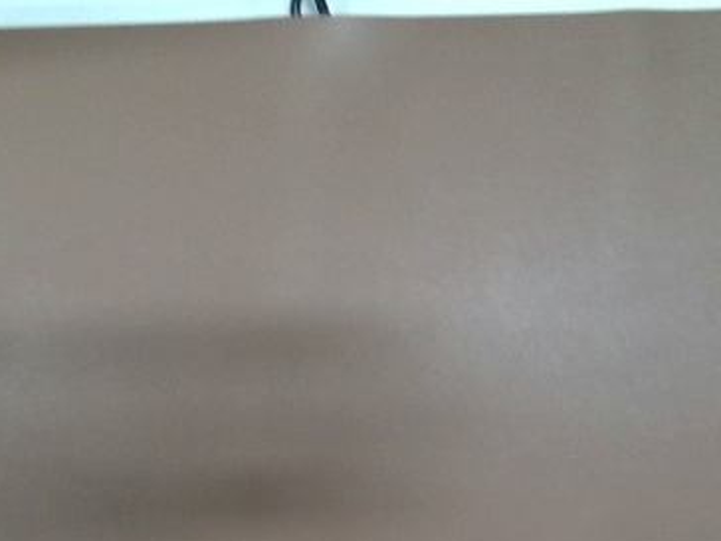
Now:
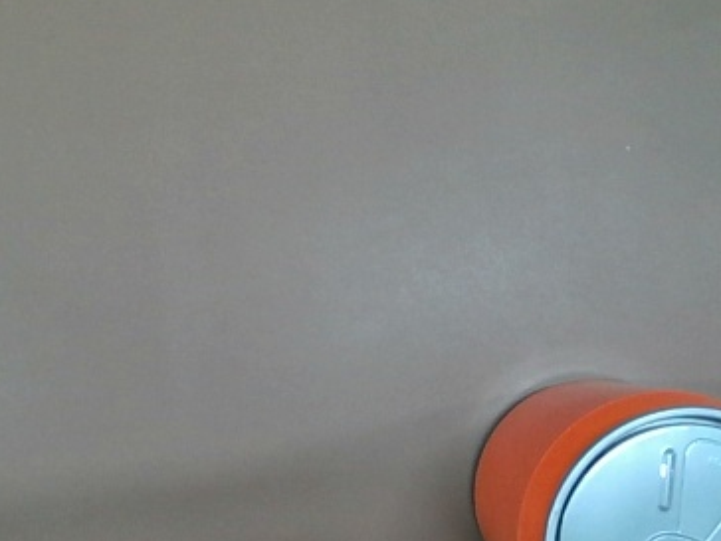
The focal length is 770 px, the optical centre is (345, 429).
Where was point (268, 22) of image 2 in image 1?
[428, 203]
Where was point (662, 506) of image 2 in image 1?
out of view
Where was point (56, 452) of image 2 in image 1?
out of view
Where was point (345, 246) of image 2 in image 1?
[491, 502]
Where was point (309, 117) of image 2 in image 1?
[467, 333]
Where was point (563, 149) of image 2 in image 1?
out of view
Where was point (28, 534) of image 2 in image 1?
out of view
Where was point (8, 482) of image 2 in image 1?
out of view
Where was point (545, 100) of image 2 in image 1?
out of view
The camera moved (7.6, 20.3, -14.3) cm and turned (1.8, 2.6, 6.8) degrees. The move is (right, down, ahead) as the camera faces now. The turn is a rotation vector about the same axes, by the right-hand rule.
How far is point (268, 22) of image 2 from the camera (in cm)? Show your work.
In image 1: (428, 203)
Lens distortion: small
With the camera's turn undone = (428, 203) rotated by (-1.8, -2.6, -6.8) degrees = (367, 224)
Parallax in y = 224 - 22 = 202 px
Pixels from centre = 224 - 429 = -205 px
Depth = (focal length * move down - pixels from centre * move ahead) / parallax = (770 * 20.3 - (-205) * (-14.3)) / 202 = (15631 - 2931.5) / 202 = 12699.5 / 202 = 62.9 cm
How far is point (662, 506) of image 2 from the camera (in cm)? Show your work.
In image 1: out of view, so can't triangulate
Estimated depth ~ 44.2 cm
